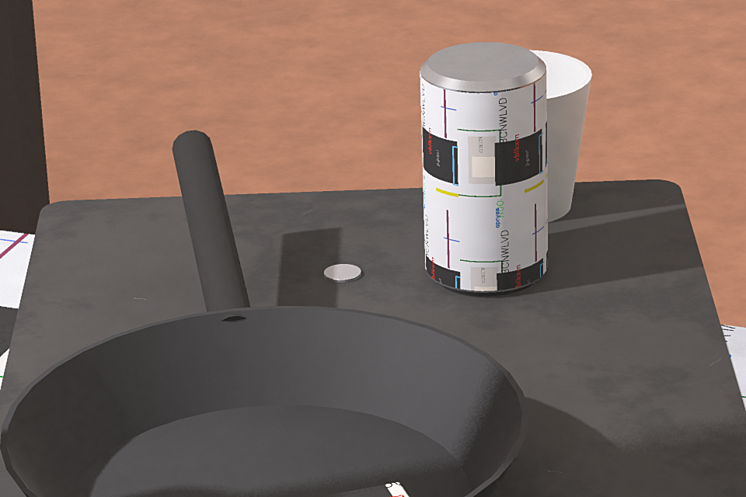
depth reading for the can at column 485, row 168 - 1.48 m
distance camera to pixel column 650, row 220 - 1.59 m
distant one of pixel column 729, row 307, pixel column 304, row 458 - Pixel column 729, row 307
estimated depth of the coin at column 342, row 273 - 1.54 m
